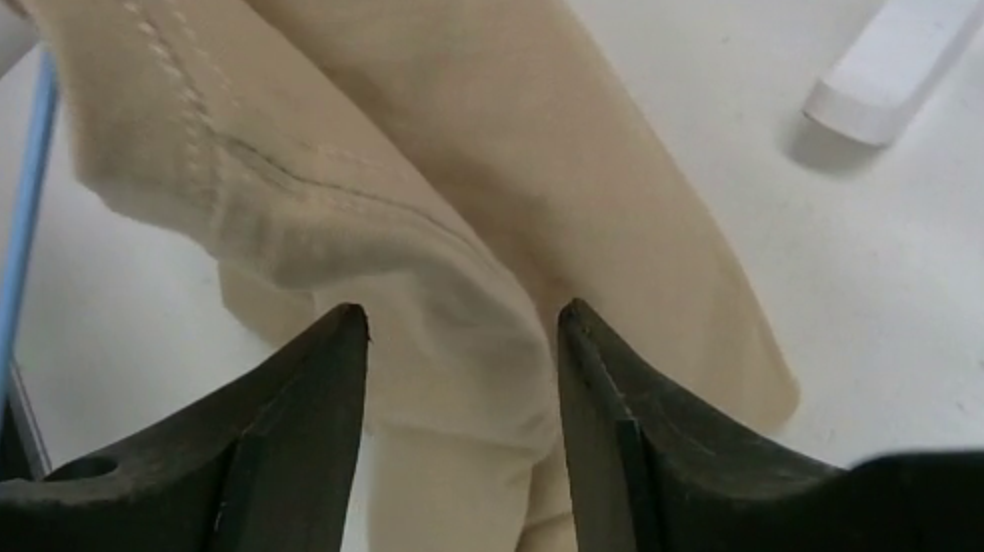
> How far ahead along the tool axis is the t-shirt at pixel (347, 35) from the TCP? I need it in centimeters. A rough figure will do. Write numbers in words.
four centimetres
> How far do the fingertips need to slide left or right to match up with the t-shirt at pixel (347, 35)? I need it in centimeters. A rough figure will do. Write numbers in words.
left two centimetres
